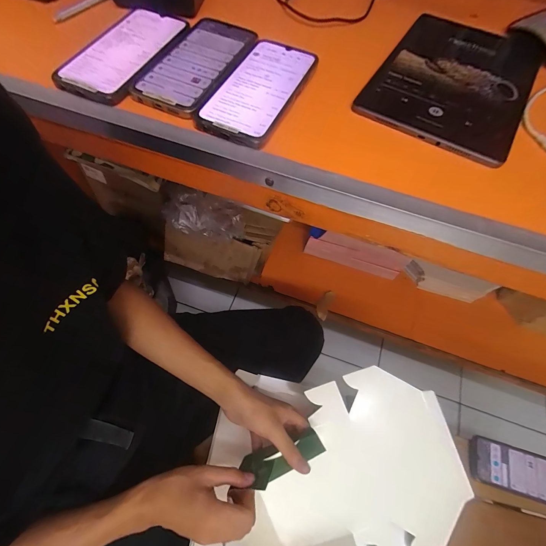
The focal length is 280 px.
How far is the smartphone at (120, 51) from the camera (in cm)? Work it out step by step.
Edge pixels: (76, 95), (176, 18)
Real size parallel to the image plane ≈ 14.5 cm
Size in pixels = sqrt((176 - 76)^2 + (95 - 18)^2) = 126 px
Distance from the camera = focal length * real size / size in pixels = 280 * 14.5 / 126 = 32.2 cm
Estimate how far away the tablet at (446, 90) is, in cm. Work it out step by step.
Edge pixels: (359, 93), (510, 151)
Real size parallel to the image plane ≈ 19.2 cm
Size in pixels = sqrt((510 - 359)^2 + (151 - 93)^2) = 162 px
Distance from the camera = focal length * real size / size in pixels = 280 * 19.2 / 162 = 33.2 cm
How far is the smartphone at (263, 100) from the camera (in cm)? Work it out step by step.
Edge pixels: (286, 45), (224, 138)
Real size parallel to the image plane ≈ 12.3 cm
Size in pixels = sqrt((286 - 224)^2 + (138 - 45)^2) = 112 px
Distance from the camera = focal length * real size / size in pixels = 280 * 12.3 / 112 = 30.8 cm
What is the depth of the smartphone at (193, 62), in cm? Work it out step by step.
Edge pixels: (229, 24), (155, 108)
Real size parallel to the image plane ≈ 12.8 cm
Size in pixels = sqrt((229 - 155)^2 + (108 - 24)^2) = 112 px
Distance from the camera = focal length * real size / size in pixels = 280 * 12.8 / 112 = 32.0 cm
